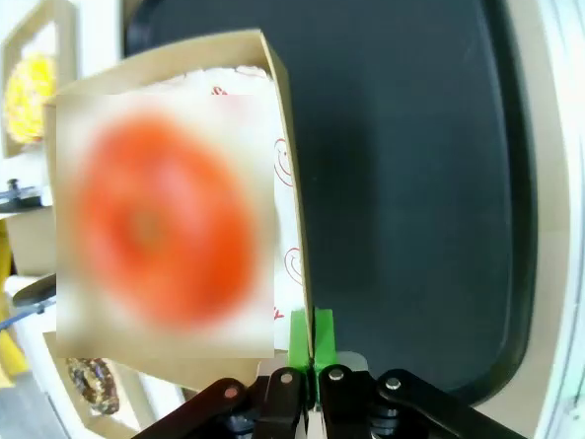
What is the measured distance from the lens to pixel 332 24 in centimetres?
19.9

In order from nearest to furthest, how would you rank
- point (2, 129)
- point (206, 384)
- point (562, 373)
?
point (206, 384), point (562, 373), point (2, 129)

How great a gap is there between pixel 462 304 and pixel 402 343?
0.048 metres

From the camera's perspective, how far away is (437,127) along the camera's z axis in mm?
191

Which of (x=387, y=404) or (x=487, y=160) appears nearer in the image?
(x=387, y=404)

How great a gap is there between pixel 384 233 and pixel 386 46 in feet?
0.370

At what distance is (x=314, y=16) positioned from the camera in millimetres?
201

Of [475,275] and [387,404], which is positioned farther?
[475,275]

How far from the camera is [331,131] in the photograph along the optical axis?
0.212 meters

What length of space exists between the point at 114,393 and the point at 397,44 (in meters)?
0.384

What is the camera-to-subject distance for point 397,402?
0.088 meters

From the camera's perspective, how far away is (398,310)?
21.7 cm

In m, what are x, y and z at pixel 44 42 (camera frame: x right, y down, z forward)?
(-0.261, -0.190, 0.281)

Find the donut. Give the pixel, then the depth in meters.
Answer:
[155,233], 0.133 meters

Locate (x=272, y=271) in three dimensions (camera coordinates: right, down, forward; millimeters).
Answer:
(-8, 20, 136)

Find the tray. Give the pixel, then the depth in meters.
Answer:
(413, 182), 0.201 meters

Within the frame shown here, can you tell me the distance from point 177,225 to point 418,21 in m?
0.177

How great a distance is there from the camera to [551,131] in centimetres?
16.5

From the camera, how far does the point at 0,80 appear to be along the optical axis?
28.5 cm
